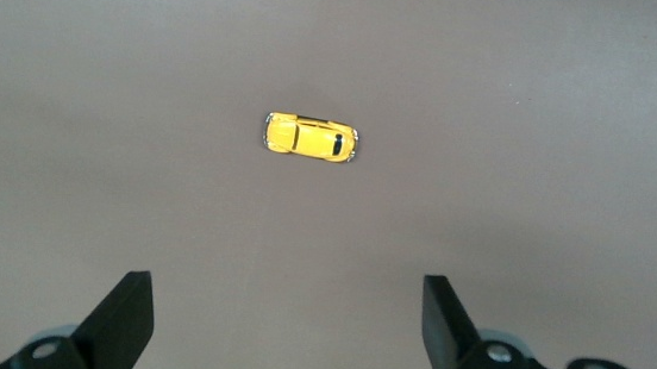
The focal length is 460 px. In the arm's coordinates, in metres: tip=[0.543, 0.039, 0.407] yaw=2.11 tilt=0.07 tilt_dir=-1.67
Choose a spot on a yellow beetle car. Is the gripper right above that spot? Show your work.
Yellow beetle car: at (325, 139)
Where the gripper would land: (328, 145)
Gap right in the image: about -0.004 m
Gap up in the image: about 0.006 m
Image right, in the arm's axes = (cos(yaw), sin(yaw)) = (cos(2.11), sin(2.11)) = (-0.513, 0.858)
Image up, in the arm's axes = (-sin(yaw), cos(yaw)) = (-0.858, -0.513)
Move = gap right * image right + gap up * image up = -0.004 * (-0.513, 0.858) + 0.006 * (-0.858, -0.513) = (-0.003, -0.007) m
New position = tip + move = (0.543, 0.039) + (-0.003, -0.007) = (0.540, 0.032) m
Length of the move = sqrt((-0.003)^2 + (-0.007)^2) = 0.008 m
Lined up (within 0.02 m)? 0.008 < 0.02, so yes
